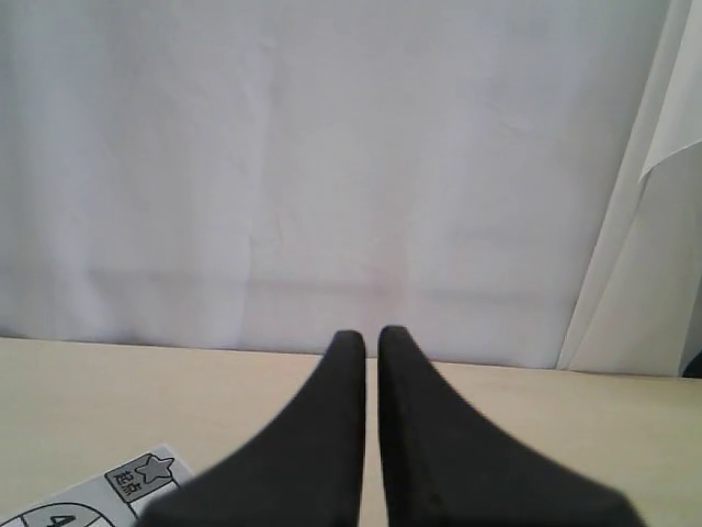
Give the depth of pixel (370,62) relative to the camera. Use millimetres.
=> 676 mm.
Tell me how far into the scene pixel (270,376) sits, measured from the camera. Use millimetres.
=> 747 mm.
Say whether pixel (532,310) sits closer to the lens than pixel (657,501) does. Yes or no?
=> No.
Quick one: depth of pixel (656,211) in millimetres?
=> 724 mm.
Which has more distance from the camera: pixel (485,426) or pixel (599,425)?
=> Pixel (599,425).
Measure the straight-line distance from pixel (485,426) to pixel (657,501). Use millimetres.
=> 632 mm.
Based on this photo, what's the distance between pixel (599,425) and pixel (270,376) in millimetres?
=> 432 mm.
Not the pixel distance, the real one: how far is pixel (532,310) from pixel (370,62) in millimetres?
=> 420 mm.
